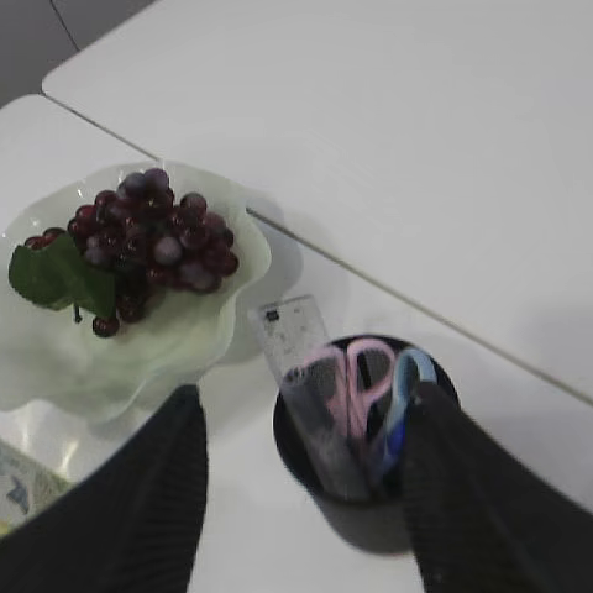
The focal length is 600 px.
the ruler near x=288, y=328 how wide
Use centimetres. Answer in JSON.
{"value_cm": 3}
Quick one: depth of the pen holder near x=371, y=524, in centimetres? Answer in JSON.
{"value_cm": 27}
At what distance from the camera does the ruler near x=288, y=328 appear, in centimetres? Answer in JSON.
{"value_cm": 26}
